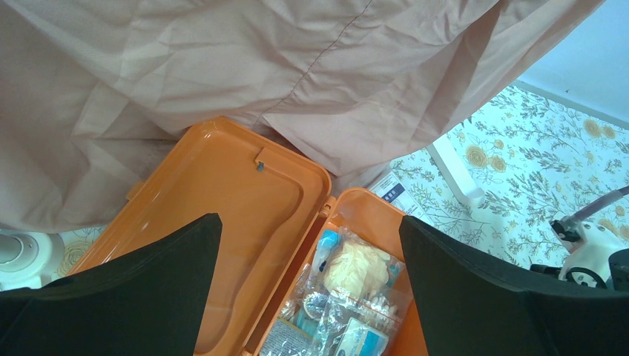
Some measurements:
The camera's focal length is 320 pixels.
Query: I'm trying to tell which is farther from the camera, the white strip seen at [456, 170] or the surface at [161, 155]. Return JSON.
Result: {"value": "white strip seen at [456, 170]"}
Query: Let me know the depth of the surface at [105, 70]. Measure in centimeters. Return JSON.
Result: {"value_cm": 19.4}
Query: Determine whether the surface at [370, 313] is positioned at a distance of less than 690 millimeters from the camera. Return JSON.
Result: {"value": true}
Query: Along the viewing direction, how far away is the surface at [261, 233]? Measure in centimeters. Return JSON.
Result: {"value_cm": 30.1}
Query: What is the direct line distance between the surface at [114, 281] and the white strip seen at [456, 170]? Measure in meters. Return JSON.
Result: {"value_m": 0.475}
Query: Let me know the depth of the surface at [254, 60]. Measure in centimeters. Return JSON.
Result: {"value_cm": 23.0}
